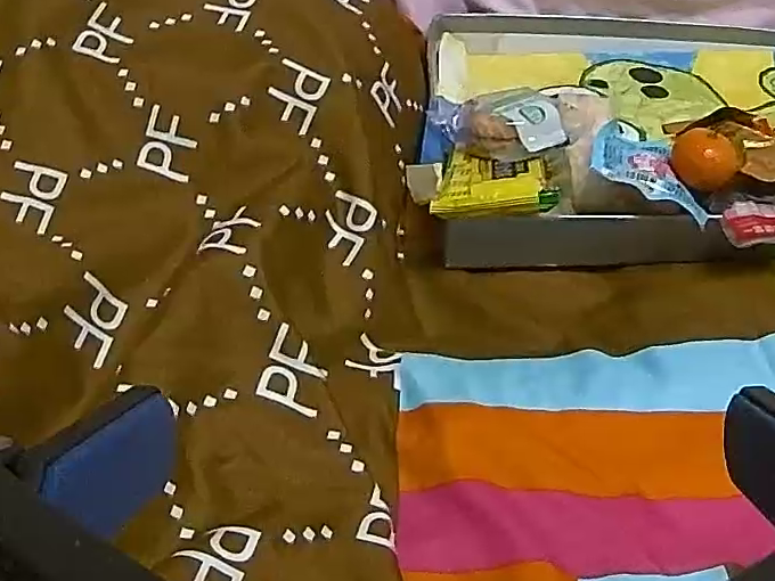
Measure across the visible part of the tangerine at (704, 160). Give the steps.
Physical size ≈ 3.9 cm
Edges: (671, 147), (739, 174)
Apparent size = √((739 − 671)² + (174 − 147)²) = 73 px
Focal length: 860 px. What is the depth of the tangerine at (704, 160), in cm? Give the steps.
Depth = focal length × physical size ÷ apparent size = 860 × 3.9 ÷ 73 = 45.9 cm
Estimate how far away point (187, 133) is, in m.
0.387
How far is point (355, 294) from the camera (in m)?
0.382
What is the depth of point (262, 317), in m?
0.334
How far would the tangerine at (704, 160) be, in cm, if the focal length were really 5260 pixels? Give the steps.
Depth = focal length × physical size ÷ apparent size = 5260 × 3.9 ÷ 73 = 281.0 cm
